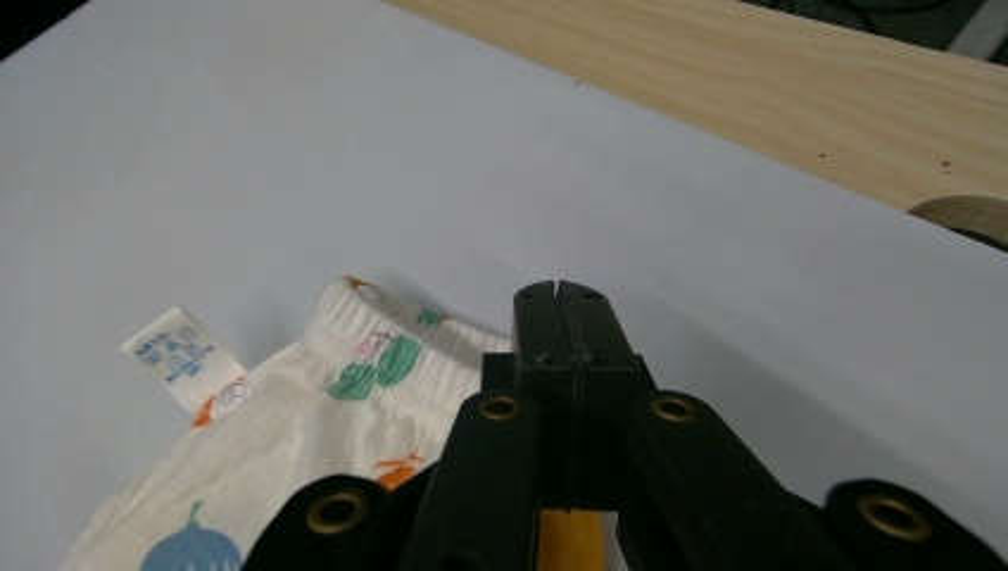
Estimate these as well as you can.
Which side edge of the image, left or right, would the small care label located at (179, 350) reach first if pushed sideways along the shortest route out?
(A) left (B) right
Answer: A
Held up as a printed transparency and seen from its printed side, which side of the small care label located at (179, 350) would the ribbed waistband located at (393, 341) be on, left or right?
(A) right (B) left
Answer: A
